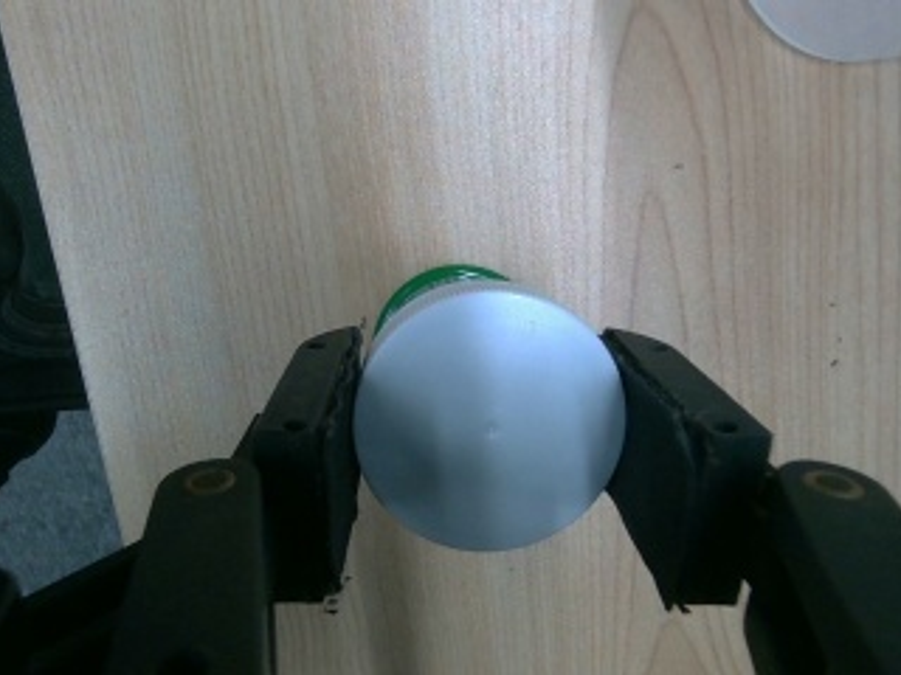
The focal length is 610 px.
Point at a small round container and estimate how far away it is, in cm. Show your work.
Location: (488, 406)
Opposite edges: (369, 359), (606, 477)
Apparent span = √((606 − 369)² + (477 − 359)²) = 265 px
True span ≈ 3.6 cm
Depth = focal length × true span / apparent span = 610 × 3.6 / 265 = 8.3 cm
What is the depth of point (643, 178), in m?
0.136
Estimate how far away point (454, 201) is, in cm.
13.6
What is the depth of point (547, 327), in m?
0.079
